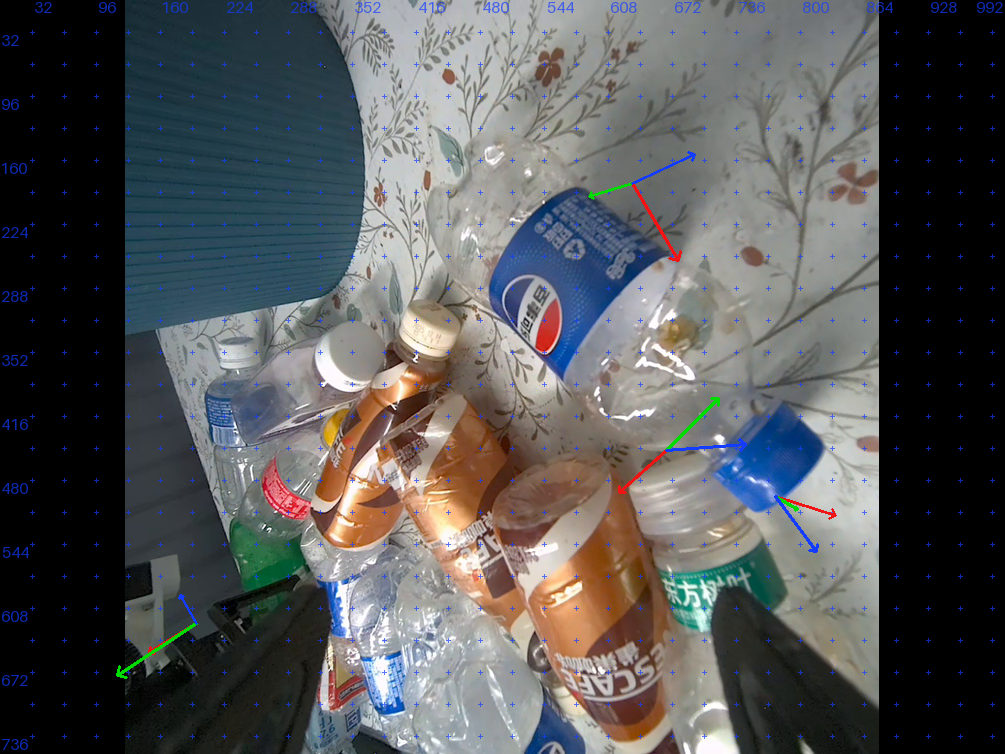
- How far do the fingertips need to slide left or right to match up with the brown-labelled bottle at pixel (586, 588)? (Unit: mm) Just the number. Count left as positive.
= -25
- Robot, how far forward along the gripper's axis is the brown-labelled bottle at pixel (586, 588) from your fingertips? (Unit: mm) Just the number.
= 45
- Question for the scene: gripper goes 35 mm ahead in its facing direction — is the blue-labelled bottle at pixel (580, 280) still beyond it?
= yes
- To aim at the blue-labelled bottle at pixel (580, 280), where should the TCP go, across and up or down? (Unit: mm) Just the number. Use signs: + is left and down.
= [-20, -50]
